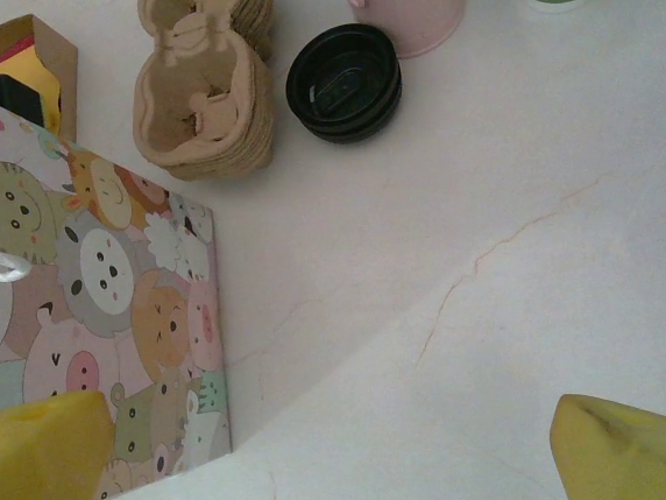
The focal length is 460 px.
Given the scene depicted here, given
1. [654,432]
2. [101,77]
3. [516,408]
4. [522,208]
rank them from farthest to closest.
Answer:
1. [101,77]
2. [522,208]
3. [516,408]
4. [654,432]

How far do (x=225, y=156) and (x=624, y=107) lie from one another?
285 millimetres

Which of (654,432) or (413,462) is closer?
(654,432)

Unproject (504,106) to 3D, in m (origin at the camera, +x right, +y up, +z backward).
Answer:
(0.130, 0.109, -0.349)

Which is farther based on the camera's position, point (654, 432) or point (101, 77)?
point (101, 77)

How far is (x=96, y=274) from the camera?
0.248m

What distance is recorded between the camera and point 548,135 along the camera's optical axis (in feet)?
1.094

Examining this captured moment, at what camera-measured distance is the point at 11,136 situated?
227 millimetres

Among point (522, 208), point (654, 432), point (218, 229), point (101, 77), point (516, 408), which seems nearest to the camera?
point (654, 432)

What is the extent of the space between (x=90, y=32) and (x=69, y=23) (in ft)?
0.136

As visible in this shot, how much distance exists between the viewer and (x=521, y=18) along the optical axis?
0.361m

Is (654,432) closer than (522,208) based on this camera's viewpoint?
Yes

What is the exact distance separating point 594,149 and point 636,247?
0.241 feet

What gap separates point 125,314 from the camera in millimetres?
261

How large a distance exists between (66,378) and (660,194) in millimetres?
367

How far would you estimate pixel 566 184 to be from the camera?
0.322 meters

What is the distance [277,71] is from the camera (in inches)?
16.64

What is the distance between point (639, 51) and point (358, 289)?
264 millimetres

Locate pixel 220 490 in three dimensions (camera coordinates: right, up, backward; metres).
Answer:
(-0.087, -0.186, -0.349)

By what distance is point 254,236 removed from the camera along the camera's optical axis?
0.392 meters

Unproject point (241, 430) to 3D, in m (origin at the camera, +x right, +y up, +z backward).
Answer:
(-0.072, -0.141, -0.355)

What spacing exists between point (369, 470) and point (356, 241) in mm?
166

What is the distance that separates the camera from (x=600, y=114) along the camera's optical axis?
1.069ft
